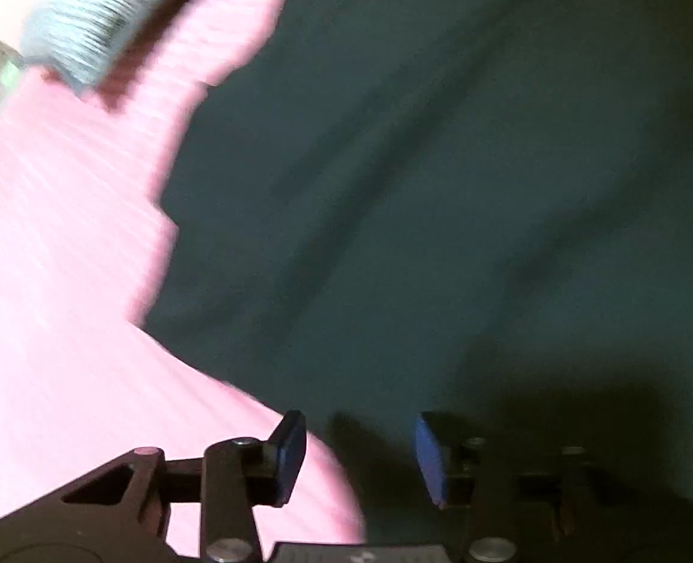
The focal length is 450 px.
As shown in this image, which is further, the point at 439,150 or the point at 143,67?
the point at 143,67

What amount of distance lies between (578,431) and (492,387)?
4.1 cm

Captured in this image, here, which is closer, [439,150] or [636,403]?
[636,403]

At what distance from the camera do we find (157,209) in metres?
0.309

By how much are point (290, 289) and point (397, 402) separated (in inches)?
3.13

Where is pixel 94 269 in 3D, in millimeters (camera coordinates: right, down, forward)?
(-213, -14, 339)

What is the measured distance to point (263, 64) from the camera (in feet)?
0.969

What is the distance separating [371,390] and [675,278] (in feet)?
0.471

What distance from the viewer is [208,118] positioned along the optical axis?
0.306m

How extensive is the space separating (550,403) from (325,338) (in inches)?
4.25

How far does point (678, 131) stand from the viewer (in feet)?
0.521

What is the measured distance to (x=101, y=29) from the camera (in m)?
0.369

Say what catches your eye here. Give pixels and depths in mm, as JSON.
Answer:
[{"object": "pink ribbed bedspread", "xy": [39, 321], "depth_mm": 375}, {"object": "dark garment", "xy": [490, 200], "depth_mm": 194}]

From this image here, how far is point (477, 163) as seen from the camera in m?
0.201

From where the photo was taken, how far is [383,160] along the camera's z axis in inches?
8.78

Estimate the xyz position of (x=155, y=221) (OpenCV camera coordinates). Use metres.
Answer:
(-0.142, -0.047, 0.313)

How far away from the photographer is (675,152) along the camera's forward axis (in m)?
0.159

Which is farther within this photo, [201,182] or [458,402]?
[201,182]
